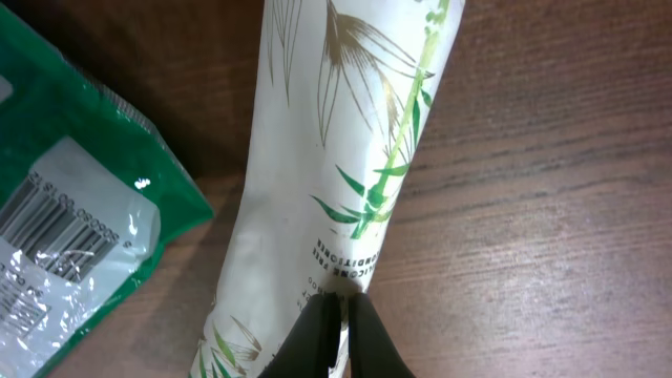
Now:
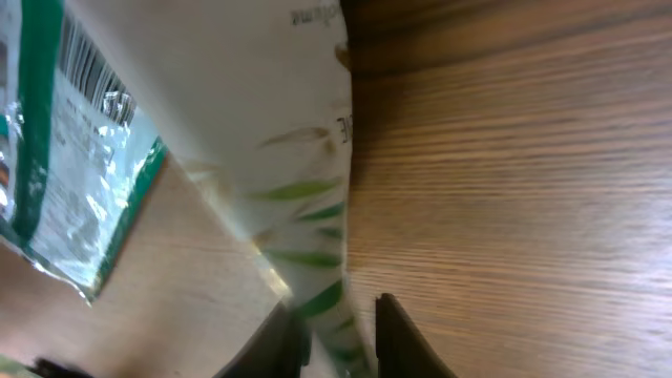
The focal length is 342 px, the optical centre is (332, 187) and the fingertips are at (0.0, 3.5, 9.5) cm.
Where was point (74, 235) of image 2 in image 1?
out of view
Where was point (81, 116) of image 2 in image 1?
[11, 273]
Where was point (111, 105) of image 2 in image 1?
[66, 262]
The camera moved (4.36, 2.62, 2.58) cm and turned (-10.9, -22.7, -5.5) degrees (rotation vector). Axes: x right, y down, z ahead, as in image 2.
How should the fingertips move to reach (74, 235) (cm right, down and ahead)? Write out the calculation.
In image 1: out of view, so can't triangulate
Estimated depth ≈ 21.9 cm
Right of the camera ≈ -16.8 cm
Down from the camera ≈ 3.1 cm
From the fingertips = (right, down, depth) − fingertips = (-16.8, 3.1, 21.9) − (0.0, 3.5, 9.5) = (-16.8, -0.4, 12.4) cm
Is that point where the fingertips would close? no
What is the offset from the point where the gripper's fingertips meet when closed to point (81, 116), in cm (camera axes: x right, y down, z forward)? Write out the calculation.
In image 1: (11, 273)
Lens distortion: small
With the camera's turn undone = (11, 273) rotated by (10.9, 22.7, 5.5) degrees = (205, 176)
Parallax in x = 205 − 81 = 124 px
Pixels from centre = 205 − 332 = -127 px
Depth = (focal length × move right − pixels from centre × move ahead) ÷ parallax = (342 × 4.36 − (-127) × 2.58) ÷ 124 = (1491.12 − (-327.66)) ÷ 124 = 1818.78 ÷ 124 = 14.7 cm
Right of the camera ≈ -11.0 cm
Down from the camera ≈ -3.1 cm
From the fingertips = (right, down, depth) − fingertips = (-11.0, -3.1, 14.7) − (0.0, 3.5, 9.5) = (-11.0, -6.6, 5.2) cm
Is that point where the fingertips would close? no
